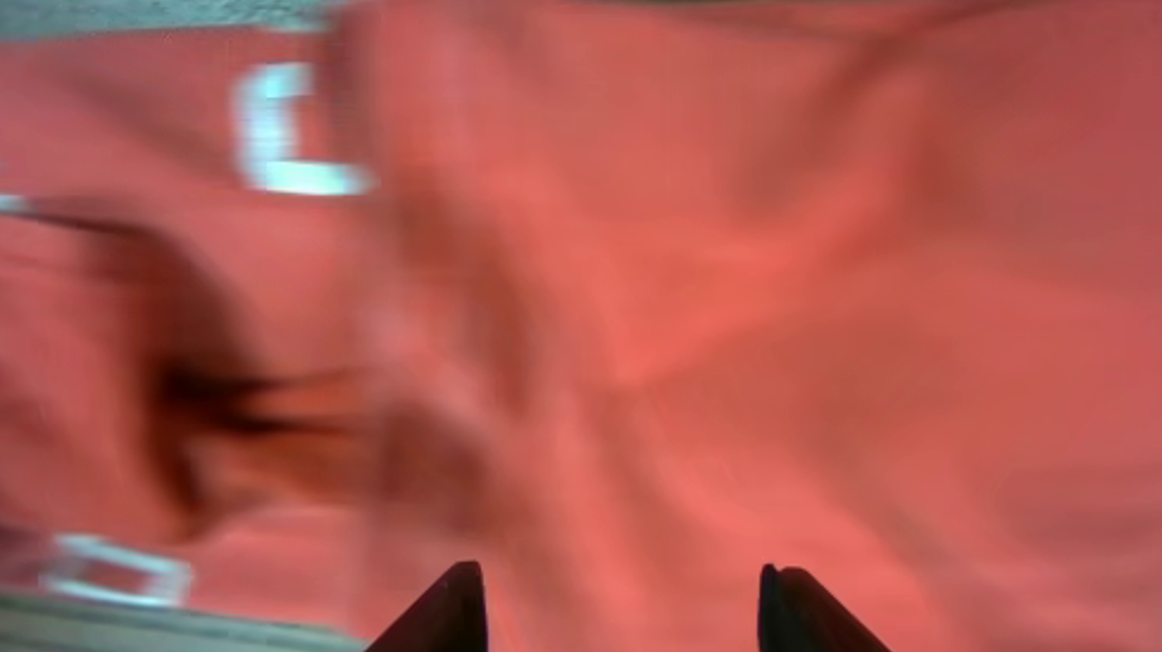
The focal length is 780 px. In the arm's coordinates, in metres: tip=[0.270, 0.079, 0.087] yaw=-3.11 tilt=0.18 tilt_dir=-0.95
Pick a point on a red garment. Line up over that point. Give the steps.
Red garment: pixel (782, 286)
Going straight down, the gripper lands at: (683, 352)
Error right in the image ≈ 0.023 m
Error up in the image ≈ 0.017 m
Image right, in the arm's axes = (cos(yaw), sin(yaw)) = (cos(-3.11), sin(-3.11)) = (-1.000, -0.032)
Image up, in the arm's axes = (-sin(yaw), cos(yaw)) = (0.032, -1.000)
Move = error right × image right + error up × image up = 0.023 × (-1.000, -0.032) + 0.017 × (0.032, -1.000) = (-0.022, -0.018) m
New position = tip + move = (0.270, 0.079) + (-0.022, -0.018) = (0.248, 0.061) m
Distance to move = √((-0.022)² + (-0.018)²) = 0.028 m
Already lined up (within 0.02 m)? 0.028 ≥ 0.02, so no
